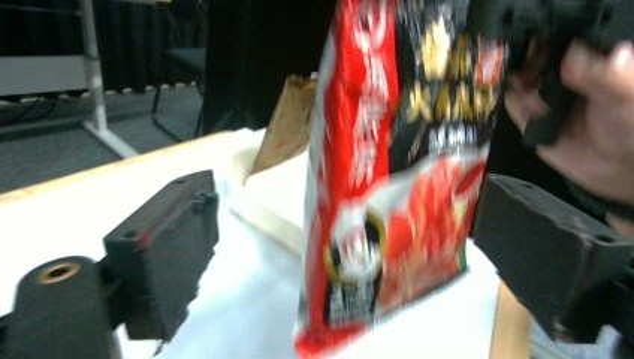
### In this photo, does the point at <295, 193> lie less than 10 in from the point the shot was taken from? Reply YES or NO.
NO

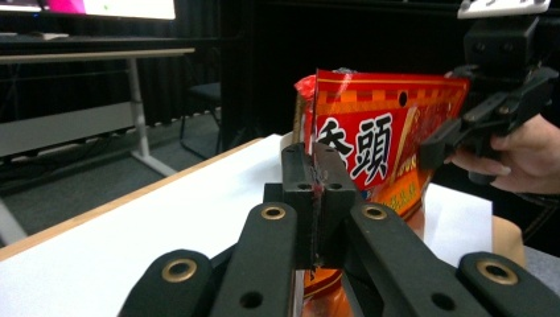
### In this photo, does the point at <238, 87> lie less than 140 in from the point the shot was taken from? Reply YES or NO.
YES

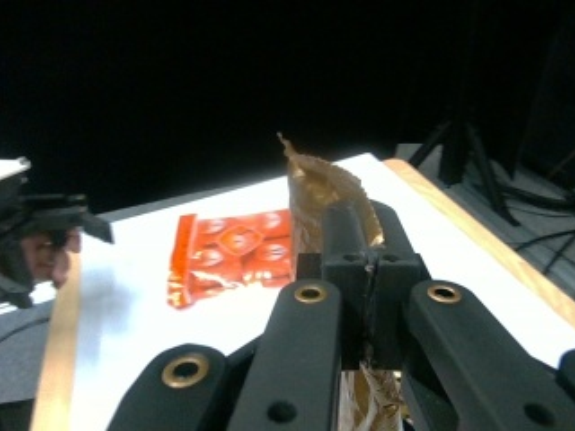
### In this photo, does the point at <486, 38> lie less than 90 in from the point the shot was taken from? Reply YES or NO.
YES

